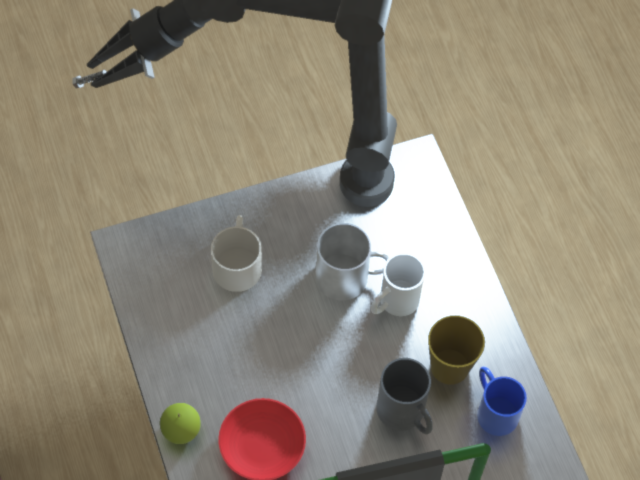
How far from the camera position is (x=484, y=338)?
2.368 meters

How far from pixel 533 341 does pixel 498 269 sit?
190 mm

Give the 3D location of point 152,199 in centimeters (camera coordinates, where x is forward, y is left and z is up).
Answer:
(341.8, 38.5, 9.3)

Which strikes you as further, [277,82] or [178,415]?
[277,82]

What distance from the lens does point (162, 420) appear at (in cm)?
234.4

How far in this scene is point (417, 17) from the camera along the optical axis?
3687mm

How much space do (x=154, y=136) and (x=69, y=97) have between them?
0.766 feet

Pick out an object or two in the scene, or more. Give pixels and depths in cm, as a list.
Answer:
- cup [454,348]: 246.0 cm

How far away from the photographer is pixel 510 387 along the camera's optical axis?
93.70 inches

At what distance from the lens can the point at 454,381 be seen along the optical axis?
7.947ft

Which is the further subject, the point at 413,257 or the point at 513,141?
the point at 513,141

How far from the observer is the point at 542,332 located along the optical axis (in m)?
3.284

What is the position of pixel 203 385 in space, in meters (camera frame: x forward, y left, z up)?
(2.426, 0.190, -0.237)

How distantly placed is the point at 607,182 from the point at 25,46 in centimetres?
143.4

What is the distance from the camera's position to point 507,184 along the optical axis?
346.4cm

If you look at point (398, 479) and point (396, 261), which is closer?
point (398, 479)

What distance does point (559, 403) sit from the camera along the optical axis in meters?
3.205

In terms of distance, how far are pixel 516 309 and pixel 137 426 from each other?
0.873m
